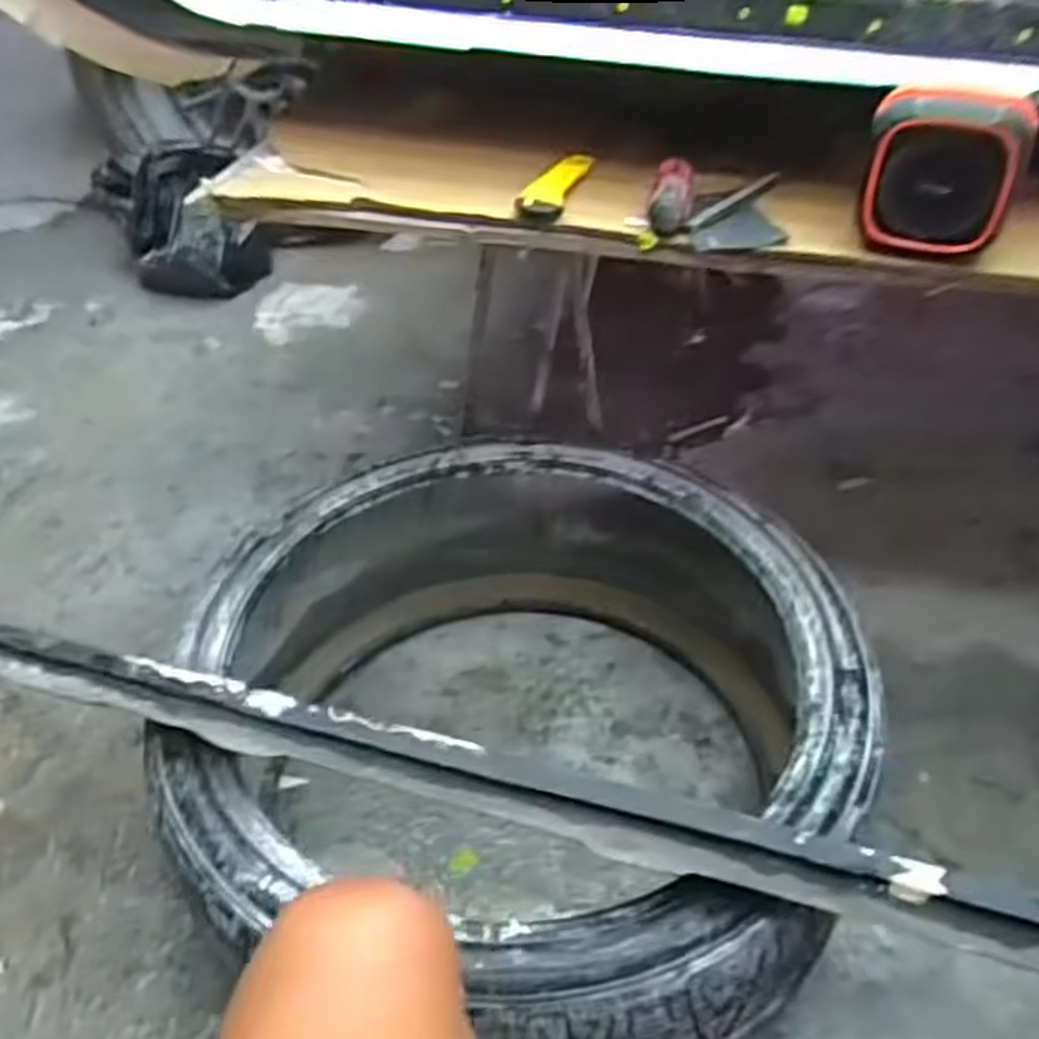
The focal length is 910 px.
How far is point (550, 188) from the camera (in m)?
0.735
